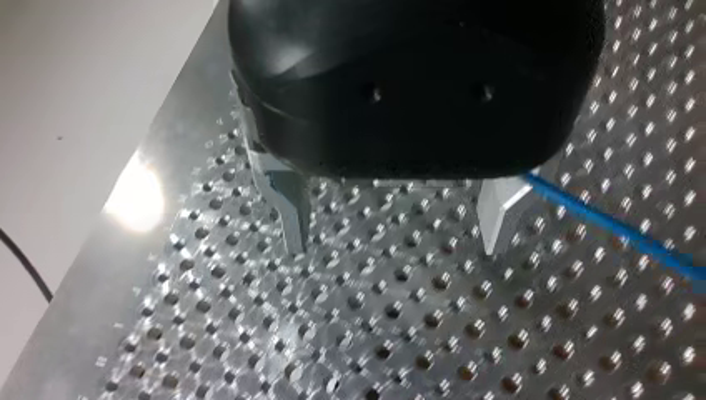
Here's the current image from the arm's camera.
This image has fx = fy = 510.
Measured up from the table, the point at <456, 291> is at zero centimetres.
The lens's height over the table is twenty-five centimetres.
